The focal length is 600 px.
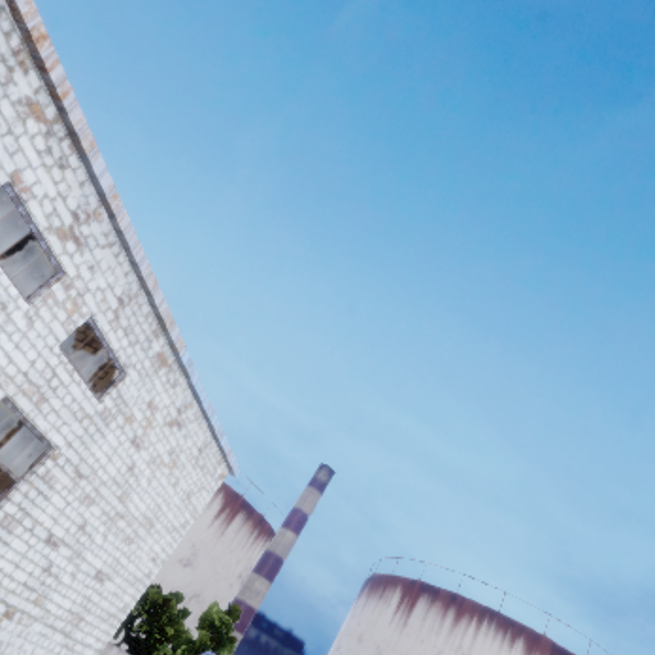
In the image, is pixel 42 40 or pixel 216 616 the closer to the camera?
pixel 42 40

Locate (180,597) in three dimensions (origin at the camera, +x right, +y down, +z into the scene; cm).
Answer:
(-986, 1889, 4884)

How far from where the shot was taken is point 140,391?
20030 millimetres

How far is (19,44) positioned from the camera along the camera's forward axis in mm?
11906

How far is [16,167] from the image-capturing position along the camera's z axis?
13.1 m

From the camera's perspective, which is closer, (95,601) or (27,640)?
(27,640)

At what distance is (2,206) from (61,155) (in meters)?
5.08

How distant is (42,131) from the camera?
1315cm

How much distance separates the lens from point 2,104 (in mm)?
12213

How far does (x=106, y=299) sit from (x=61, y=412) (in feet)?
10.3

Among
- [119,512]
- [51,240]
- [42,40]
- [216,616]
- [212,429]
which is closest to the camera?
[42,40]

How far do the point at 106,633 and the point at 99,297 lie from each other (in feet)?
46.5

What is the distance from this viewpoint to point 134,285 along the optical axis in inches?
695

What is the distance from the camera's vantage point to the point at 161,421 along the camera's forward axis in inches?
858

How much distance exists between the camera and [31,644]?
2091 centimetres

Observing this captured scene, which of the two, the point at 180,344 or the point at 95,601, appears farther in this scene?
the point at 95,601

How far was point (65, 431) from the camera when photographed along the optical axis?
1791 centimetres

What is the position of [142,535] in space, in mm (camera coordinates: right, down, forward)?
(-6178, 7057, 23953)

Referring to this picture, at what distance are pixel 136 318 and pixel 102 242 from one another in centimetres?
299

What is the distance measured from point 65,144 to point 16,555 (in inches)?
440

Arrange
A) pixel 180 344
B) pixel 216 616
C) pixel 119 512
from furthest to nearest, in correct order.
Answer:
pixel 216 616 → pixel 119 512 → pixel 180 344

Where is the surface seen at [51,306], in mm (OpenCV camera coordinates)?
(-6205, -676, 15524)

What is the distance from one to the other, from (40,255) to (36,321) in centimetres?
626
